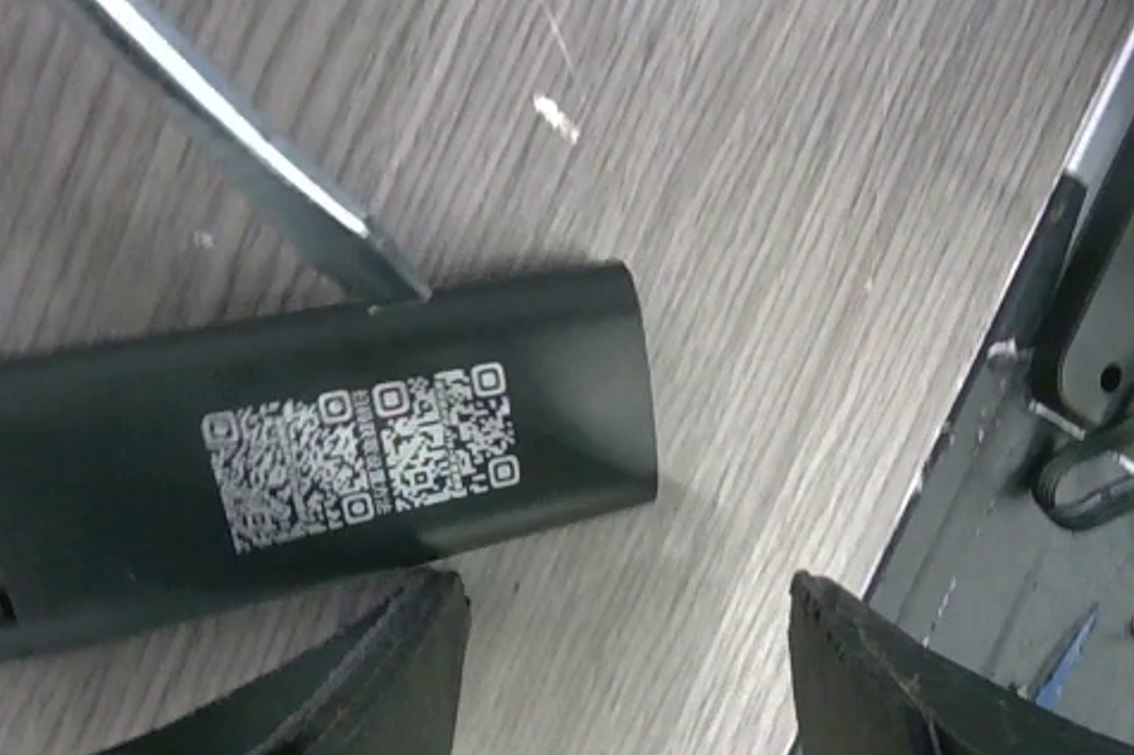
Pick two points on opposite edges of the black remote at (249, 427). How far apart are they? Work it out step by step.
Physical size ≈ 3.6 cm
Edges: (232, 324), (276, 592)
Size in the image = √((276 - 232)² + (592 - 324)²) = 272 px
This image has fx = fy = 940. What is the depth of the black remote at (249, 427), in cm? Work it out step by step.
Depth = focal length × physical size / size in the image = 940 × 3.6 / 272 = 12.4 cm
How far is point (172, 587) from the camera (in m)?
0.122
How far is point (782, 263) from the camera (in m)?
0.165
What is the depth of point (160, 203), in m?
0.125
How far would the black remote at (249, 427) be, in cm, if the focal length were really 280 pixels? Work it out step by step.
Depth = focal length × physical size / size in the image = 280 × 3.6 / 272 = 3.7 cm
